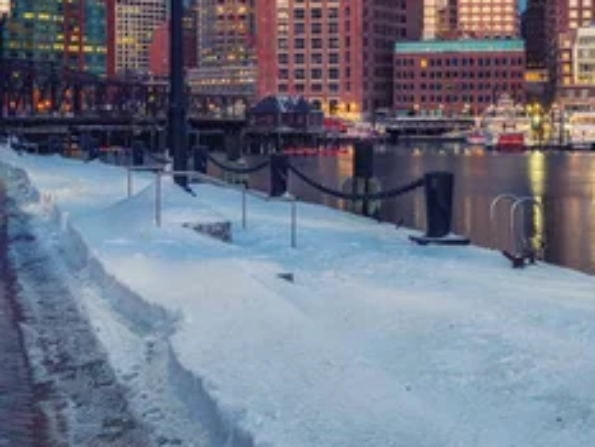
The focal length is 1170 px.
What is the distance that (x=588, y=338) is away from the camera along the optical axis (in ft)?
34.7

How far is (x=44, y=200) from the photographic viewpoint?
93.3 ft

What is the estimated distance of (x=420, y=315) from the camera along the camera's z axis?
38.1 feet

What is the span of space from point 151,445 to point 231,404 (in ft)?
1.96

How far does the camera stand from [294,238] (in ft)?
63.6

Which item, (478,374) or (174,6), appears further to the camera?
(174,6)

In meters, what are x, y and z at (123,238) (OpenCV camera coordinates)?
(-2.51, 0.20, 17.79)

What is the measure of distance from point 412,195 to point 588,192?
11.6 meters

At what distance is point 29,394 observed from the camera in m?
9.78

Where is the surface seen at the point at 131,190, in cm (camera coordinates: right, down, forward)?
(-386, -82, 2841)

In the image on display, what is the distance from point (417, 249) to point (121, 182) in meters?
15.7

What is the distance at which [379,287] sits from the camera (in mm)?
14025

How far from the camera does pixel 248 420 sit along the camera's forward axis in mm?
7598

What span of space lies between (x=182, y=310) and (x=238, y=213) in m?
12.3

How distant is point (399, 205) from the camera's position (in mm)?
56171

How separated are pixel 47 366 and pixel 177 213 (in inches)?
362

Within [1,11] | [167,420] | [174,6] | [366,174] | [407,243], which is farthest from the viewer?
[1,11]

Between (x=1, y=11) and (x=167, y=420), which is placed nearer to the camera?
(x=167, y=420)

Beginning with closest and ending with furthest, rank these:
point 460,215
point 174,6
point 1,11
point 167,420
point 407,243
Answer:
1. point 167,420
2. point 407,243
3. point 174,6
4. point 460,215
5. point 1,11

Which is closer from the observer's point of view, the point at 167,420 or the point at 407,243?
the point at 167,420

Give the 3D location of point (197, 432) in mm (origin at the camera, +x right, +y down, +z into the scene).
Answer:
(-652, 1407, 8264)

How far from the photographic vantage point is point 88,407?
30.5 ft

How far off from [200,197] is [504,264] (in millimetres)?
10253
